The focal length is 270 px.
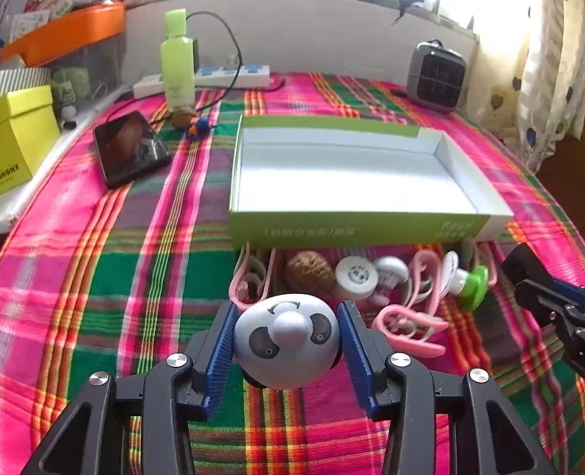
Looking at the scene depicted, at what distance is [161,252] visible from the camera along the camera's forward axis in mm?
178

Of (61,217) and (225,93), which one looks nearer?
(61,217)

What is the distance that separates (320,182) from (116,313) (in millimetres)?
194

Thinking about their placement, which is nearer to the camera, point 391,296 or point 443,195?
point 391,296

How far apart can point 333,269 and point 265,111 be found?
258mm

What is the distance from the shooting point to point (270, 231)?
6.72 inches

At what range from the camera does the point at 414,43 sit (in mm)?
526

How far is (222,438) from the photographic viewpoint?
10.5 centimetres

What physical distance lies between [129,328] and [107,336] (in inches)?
0.67

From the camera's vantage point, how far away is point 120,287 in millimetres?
156

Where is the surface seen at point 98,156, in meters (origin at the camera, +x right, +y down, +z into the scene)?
(-0.219, -0.093, 0.242)

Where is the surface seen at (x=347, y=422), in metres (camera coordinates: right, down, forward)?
(0.029, 0.095, 0.115)

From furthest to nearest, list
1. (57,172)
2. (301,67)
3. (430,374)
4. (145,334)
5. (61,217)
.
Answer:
(301,67) → (57,172) → (61,217) → (145,334) → (430,374)

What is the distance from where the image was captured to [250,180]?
232 millimetres

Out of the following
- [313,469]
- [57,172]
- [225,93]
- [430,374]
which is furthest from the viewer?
[225,93]

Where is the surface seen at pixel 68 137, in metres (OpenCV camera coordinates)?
(-0.359, -0.162, 0.305)

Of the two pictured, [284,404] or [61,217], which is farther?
[61,217]

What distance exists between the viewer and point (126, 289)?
0.509ft

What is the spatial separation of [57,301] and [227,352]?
0.15 m

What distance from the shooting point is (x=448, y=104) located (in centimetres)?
42.3

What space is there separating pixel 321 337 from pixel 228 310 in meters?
0.04

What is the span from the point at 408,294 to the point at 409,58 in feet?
2.28

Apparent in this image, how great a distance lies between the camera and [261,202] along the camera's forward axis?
0.21m
